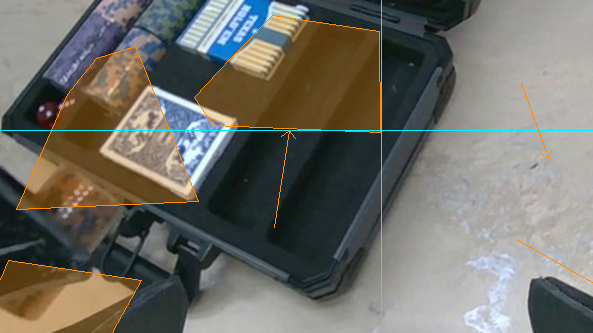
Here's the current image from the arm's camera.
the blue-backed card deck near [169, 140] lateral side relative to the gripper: left
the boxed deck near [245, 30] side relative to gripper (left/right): left
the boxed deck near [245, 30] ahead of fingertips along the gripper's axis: 13 inches
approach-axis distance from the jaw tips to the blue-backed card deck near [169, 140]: 10 inches
